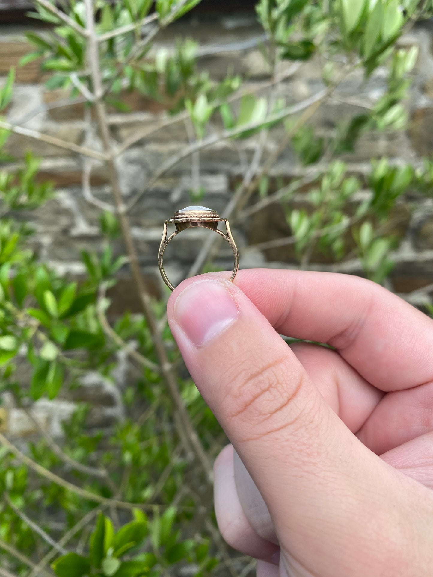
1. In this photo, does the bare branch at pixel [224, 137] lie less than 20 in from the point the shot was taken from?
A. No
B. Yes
B.
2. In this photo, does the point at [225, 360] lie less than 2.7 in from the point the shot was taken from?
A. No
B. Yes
A.
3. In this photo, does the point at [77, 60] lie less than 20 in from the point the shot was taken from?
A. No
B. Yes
B.
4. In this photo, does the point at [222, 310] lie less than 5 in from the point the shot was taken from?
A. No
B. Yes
A.
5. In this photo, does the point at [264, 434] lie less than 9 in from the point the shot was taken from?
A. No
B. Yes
B.
